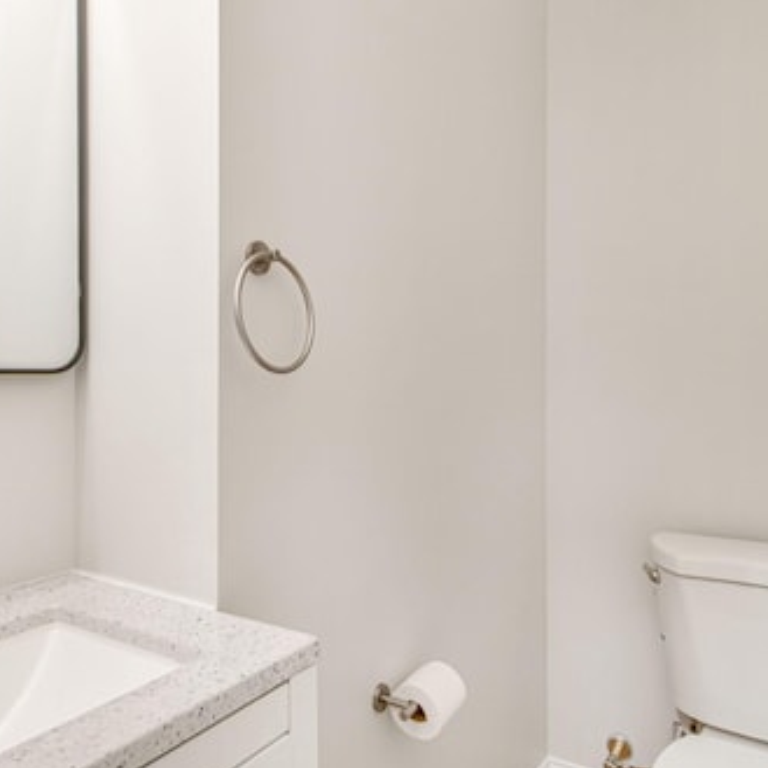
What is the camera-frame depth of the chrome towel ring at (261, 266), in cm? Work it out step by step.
Edge pixels: (273, 246), (273, 374)
Actual size parallel to the image plane ≈ 17.0 cm
Apparent size = 374 - 246 = 128 px
Focal length ≈ 720 px
Depth = focal length * actual size / apparent size = 720 * 17.0 / 128 = 95.6 cm
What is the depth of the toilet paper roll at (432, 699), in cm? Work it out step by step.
Edge pixels: (455, 668), (401, 730)
Actual size parallel to the image plane ≈ 13.9 cm
Apparent size = sqrt((455 - 401)^2 + (730 - 668)^2) = 82 px
Depth = focal length * actual size / apparent size = 720 * 13.9 / 82 = 122.0 cm
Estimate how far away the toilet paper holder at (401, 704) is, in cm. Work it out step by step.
Edge pixels: (371, 700), (426, 714)
Actual size parallel to the image plane ≈ 9.5 cm
Apparent size = sqrt((426 - 371)^2 + (714 - 700)^2) = 57 px
Depth = focal length * actual size / apparent size = 720 * 9.5 / 57 = 120.0 cm
